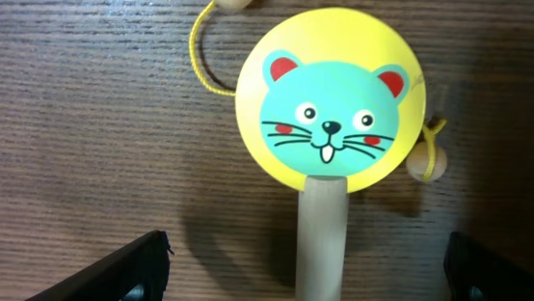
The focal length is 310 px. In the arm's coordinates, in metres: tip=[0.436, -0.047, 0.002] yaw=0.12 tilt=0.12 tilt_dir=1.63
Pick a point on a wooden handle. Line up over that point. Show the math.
Wooden handle: at (324, 197)
Spot straight below the gripper: (305, 246)
Offset right in the image ≈ 0.005 m
Offset up in the image ≈ 0.019 m
Image right, in the arm's axes = (cos(yaw), sin(yaw)) = (cos(0.12), sin(0.12)) = (0.993, 0.120)
Image up, in the arm's axes = (-sin(yaw), cos(yaw)) = (-0.120, 0.993)
Move = offset right × image right + offset up × image up = 0.005 × (0.993, 0.120) + 0.019 × (-0.120, 0.993) = (0.003, 0.019) m
New position = tip + move = (0.436, -0.047) + (0.003, 0.019) = (0.439, -0.028) m
Length of the move = √(0.003² + 0.019²) = 0.019 m
Lined up before moving (within 0.02 m)? 0.019 < 0.02, so yes
